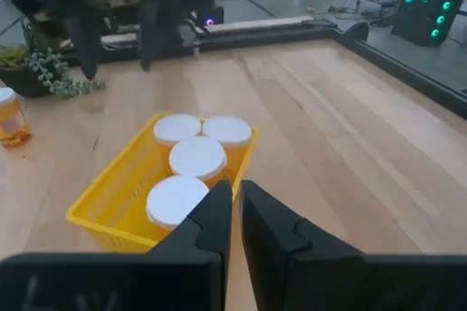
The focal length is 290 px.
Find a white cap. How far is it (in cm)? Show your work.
Position in the image: (179, 192)
Edges: (152, 221), (192, 177)
Size in pixels = sqrt((192 - 152)^2 + (221 - 177)^2) = 59 px
Real size: about 4.4 cm
Depth = focal length * real size / size in pixels = 290 * 4.4 / 59 = 21.6 cm
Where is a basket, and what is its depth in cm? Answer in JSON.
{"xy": [107, 211], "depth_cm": 24.3}
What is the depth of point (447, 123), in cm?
38.5
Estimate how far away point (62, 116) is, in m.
0.43
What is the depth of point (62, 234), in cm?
26.7
